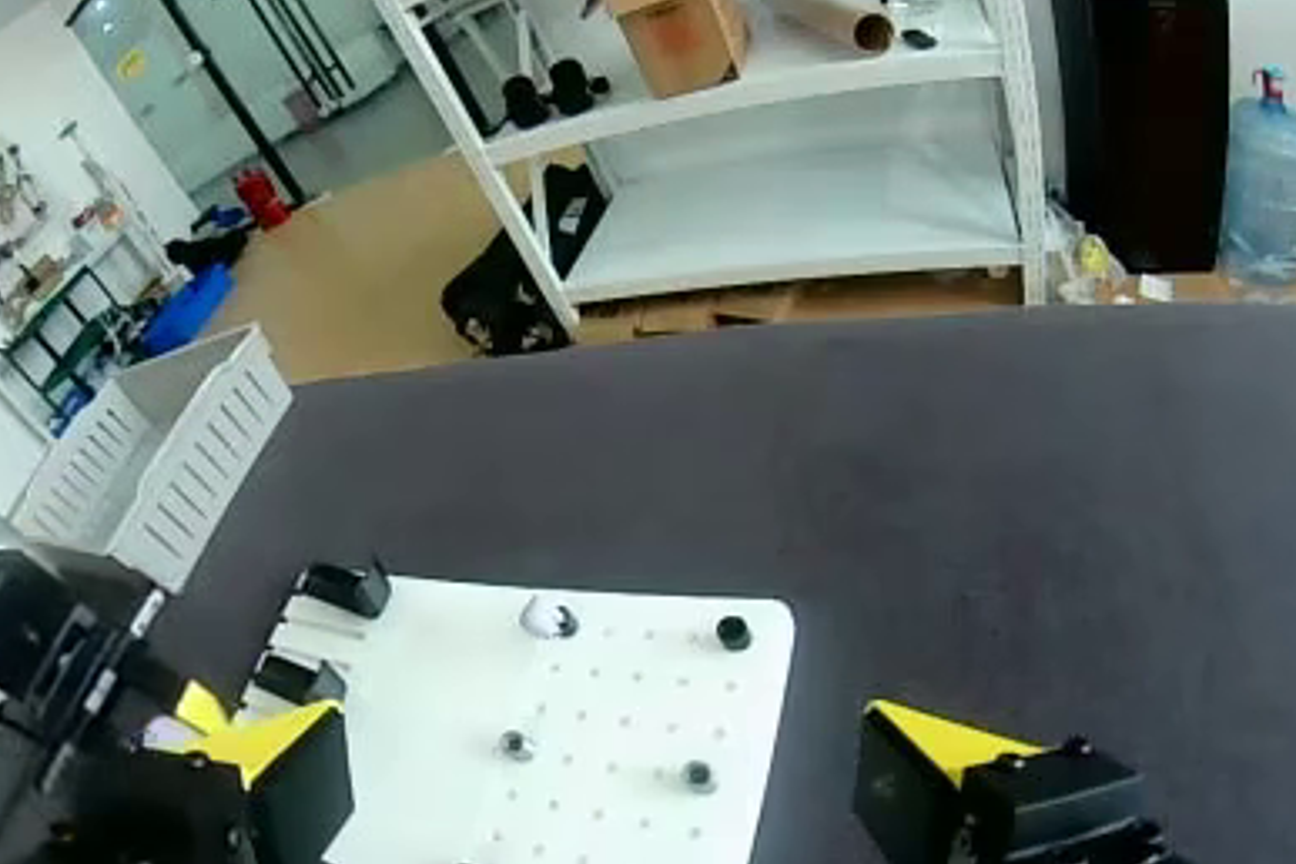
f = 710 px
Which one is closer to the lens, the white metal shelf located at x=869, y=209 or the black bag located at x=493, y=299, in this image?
I'd say the white metal shelf.
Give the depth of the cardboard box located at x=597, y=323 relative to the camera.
Somewhere near 1.769 m.
